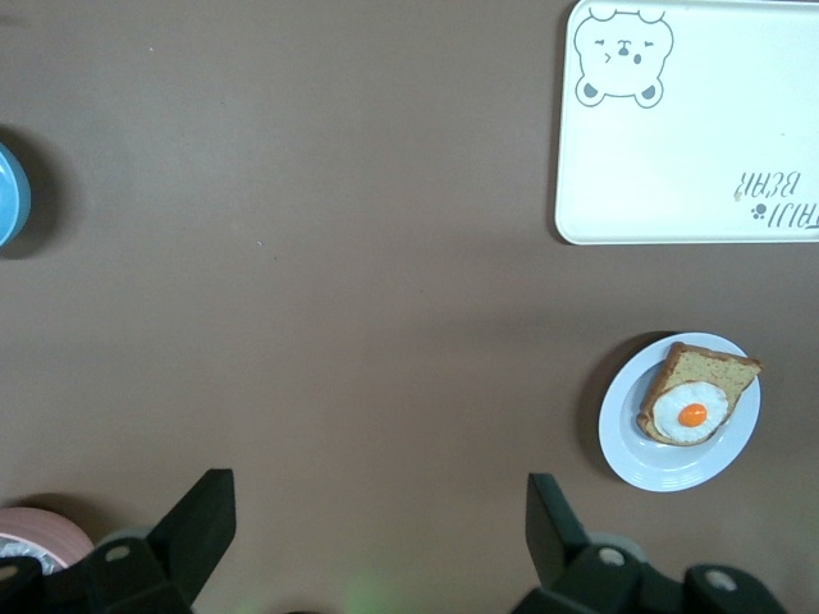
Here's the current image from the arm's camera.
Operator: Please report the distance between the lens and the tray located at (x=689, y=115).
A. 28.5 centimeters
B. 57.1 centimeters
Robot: B. 57.1 centimeters
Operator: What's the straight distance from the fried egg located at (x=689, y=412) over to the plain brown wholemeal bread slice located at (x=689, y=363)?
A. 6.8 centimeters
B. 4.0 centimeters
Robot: A. 6.8 centimeters
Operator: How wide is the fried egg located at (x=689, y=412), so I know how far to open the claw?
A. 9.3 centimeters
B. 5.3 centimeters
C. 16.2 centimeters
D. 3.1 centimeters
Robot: A. 9.3 centimeters
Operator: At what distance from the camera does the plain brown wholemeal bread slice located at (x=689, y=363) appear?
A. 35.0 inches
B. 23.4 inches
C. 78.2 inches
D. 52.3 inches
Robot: B. 23.4 inches
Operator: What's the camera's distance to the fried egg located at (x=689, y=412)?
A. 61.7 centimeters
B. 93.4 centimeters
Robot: A. 61.7 centimeters
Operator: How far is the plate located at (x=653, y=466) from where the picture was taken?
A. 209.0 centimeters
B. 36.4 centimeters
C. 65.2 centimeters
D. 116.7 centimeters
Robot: C. 65.2 centimeters
